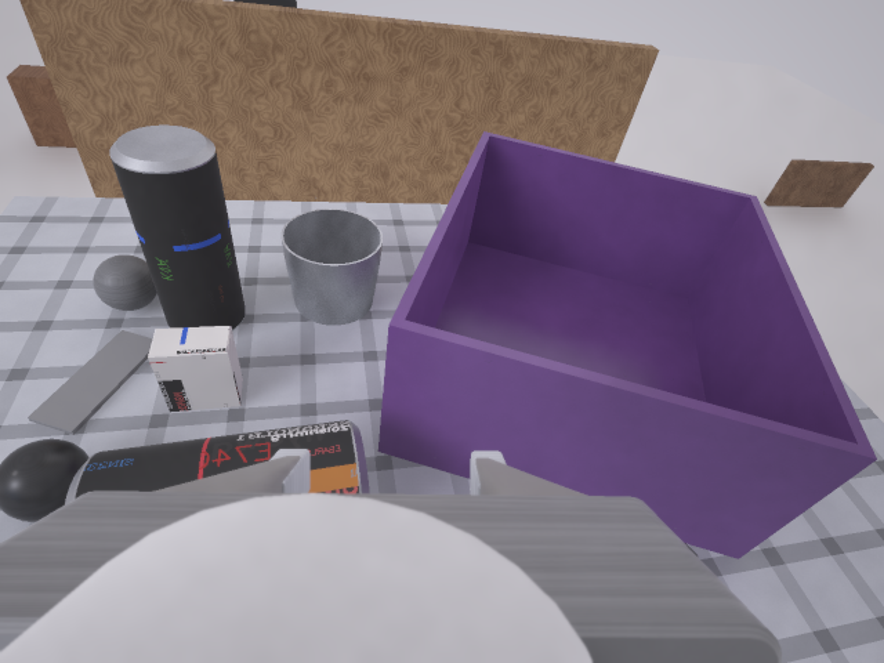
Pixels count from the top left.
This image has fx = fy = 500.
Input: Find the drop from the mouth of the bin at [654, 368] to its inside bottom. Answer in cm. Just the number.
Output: 10.3
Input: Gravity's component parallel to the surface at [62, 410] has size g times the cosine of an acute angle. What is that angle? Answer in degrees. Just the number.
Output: 90
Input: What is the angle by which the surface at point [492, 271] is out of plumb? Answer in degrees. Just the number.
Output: 90
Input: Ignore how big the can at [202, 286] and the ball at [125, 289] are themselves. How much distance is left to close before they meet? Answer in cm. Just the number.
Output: 0.9
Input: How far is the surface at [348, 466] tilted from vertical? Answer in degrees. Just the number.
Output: 77
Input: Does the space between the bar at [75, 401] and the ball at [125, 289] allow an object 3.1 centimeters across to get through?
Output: nope
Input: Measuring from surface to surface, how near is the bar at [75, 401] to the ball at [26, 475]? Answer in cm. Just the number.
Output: 2.4
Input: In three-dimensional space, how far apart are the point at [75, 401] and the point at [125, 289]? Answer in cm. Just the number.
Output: 8.1
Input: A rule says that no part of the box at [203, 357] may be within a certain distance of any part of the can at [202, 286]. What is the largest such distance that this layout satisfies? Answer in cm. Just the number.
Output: 3.6
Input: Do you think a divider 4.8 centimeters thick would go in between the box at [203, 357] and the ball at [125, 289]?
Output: yep
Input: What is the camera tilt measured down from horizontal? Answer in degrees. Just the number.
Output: 44
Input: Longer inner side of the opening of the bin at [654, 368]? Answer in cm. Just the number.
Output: 23.4
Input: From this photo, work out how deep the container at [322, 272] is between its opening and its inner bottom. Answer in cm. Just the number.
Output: 5.5
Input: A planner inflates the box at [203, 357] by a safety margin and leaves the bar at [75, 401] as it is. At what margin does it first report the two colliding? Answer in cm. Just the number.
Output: 2.9
